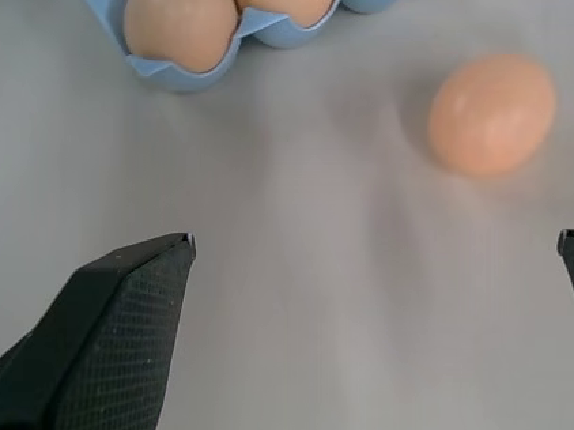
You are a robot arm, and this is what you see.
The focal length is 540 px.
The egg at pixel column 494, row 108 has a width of 44 millimetres.
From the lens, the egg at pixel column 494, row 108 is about 190 millimetres away.
